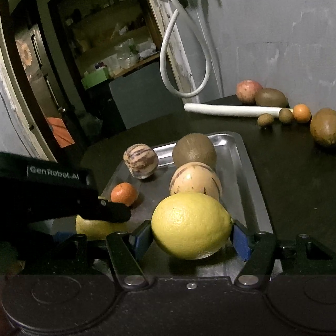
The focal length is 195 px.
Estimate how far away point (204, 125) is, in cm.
38.1
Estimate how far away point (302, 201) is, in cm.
17.9
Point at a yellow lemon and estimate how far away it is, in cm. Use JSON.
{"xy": [191, 225], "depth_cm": 11.3}
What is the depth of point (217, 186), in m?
0.19
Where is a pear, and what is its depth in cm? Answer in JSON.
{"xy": [96, 228], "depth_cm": 15.4}
